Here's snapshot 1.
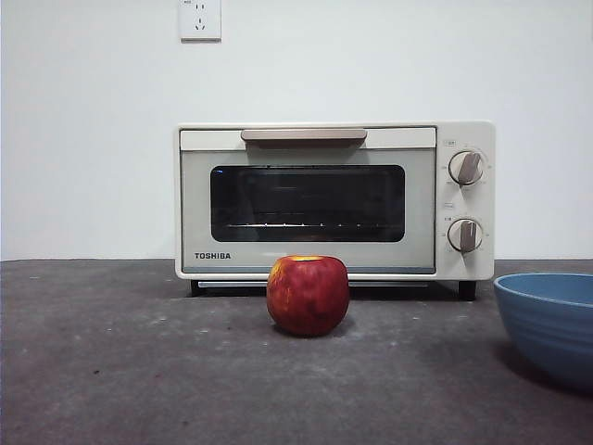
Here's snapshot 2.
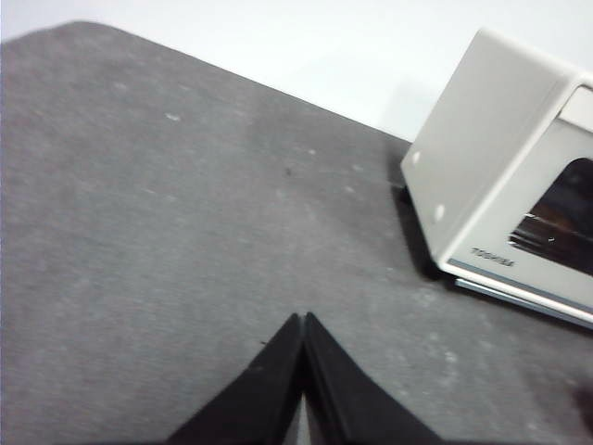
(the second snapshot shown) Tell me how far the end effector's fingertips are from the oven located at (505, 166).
10.2 inches
